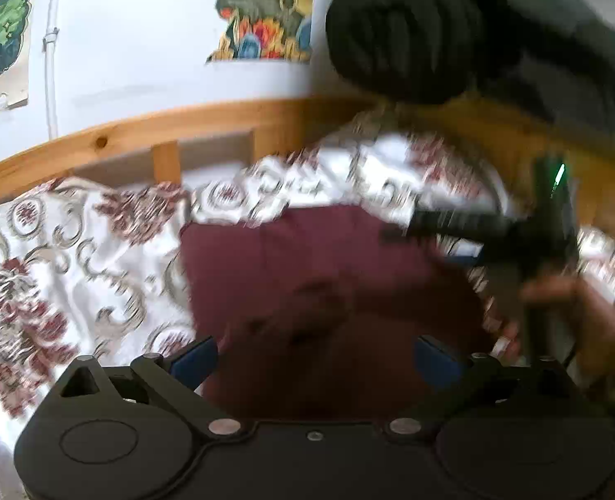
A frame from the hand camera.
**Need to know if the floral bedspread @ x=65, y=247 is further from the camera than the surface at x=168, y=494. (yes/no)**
yes

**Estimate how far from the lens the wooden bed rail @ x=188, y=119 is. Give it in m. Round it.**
around 0.46 metres

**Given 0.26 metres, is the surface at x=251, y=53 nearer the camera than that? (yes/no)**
no

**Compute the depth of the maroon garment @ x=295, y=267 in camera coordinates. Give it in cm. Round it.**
around 34 centimetres

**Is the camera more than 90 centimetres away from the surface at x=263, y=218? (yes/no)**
no

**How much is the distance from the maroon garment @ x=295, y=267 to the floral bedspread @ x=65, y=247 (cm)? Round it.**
around 32 centimetres

